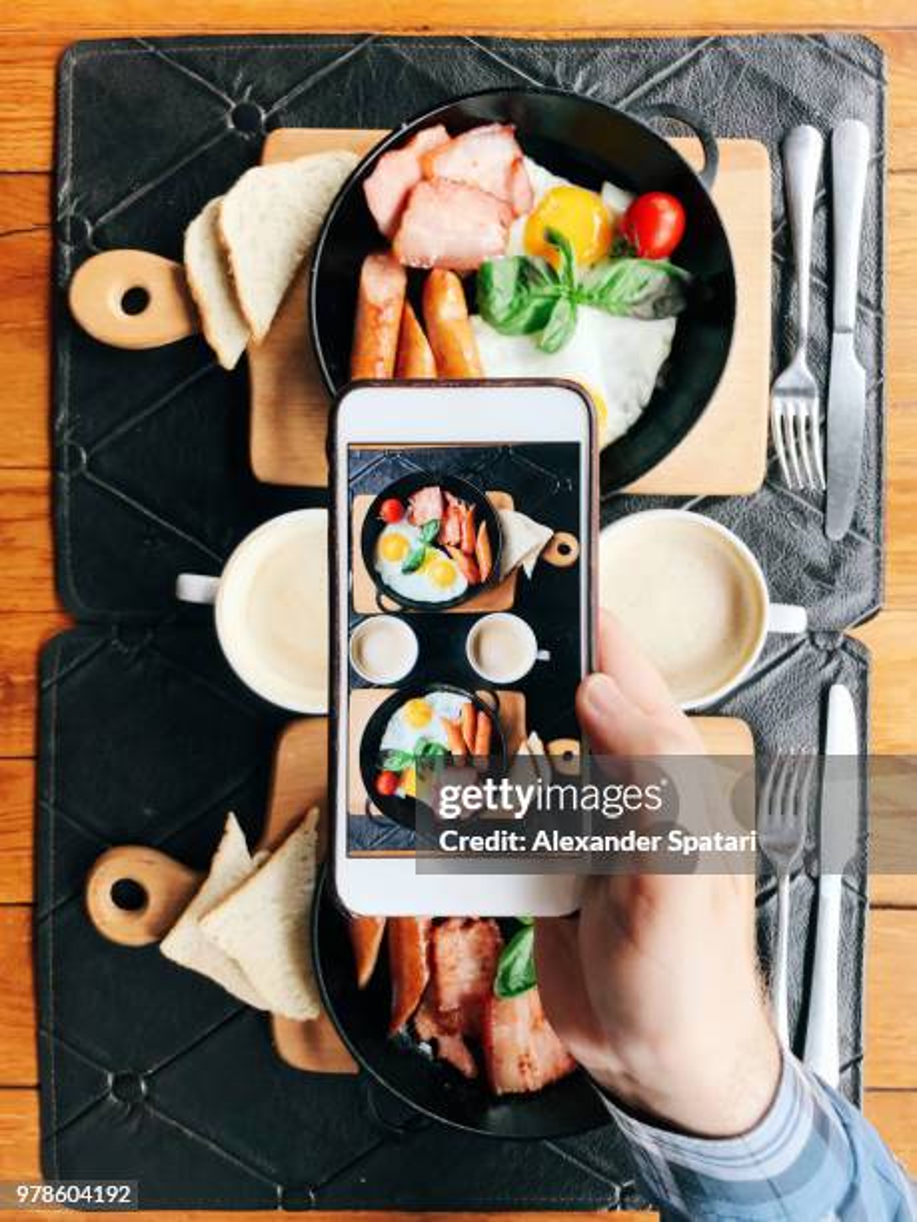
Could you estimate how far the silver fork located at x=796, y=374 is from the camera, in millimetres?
Roughly 982 mm
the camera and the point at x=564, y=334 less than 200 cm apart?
Yes
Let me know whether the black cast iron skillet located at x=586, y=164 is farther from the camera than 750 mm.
Yes
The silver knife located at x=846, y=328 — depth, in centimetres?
Roughly 98.8 cm
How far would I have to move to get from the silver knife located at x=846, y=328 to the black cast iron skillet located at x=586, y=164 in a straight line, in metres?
Roughly 0.162 m
